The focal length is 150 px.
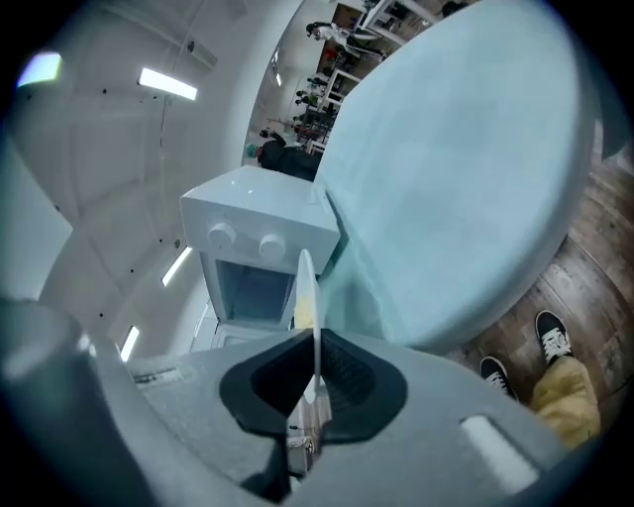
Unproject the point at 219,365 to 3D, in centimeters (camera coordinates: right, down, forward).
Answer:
(-4.1, 4.6, 4.6)

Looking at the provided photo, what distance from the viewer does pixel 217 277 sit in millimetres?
286

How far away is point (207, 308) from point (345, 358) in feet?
12.786

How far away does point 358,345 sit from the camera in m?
0.075

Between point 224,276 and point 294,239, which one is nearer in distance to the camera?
point 294,239

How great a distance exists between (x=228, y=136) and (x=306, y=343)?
12.690 feet

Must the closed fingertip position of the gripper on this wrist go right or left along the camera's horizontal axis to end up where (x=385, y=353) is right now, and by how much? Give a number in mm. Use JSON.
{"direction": "right", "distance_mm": 41}

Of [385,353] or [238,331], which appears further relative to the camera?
[238,331]

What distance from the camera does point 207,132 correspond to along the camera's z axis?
82.71 inches

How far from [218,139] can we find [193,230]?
3.706 m

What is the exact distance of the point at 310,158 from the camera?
2.105 metres

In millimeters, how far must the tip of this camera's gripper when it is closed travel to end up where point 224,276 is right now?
323

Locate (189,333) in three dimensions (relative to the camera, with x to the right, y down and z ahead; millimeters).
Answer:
(-2661, 1621, 2277)

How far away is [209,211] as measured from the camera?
0.175 metres

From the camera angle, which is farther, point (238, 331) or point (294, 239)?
point (238, 331)

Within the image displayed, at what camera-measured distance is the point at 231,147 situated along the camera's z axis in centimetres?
251.3

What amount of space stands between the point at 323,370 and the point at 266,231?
179 millimetres

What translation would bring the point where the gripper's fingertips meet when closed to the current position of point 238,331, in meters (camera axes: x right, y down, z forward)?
(-0.253, 0.194, 0.307)

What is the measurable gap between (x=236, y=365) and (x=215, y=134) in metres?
3.932

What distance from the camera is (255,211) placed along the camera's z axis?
0.610 ft

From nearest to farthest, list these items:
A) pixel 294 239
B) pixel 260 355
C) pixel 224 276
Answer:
pixel 260 355, pixel 294 239, pixel 224 276

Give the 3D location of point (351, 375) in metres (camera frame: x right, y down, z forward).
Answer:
(0.017, 0.063, 0.064)

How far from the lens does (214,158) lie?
2542 millimetres

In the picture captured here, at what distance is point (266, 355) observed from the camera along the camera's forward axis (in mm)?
60

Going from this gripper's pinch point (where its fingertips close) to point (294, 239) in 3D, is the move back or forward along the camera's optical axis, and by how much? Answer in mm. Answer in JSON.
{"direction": "forward", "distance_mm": 113}

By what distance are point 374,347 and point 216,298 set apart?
391mm

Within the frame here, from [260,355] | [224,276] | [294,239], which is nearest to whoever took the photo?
[260,355]
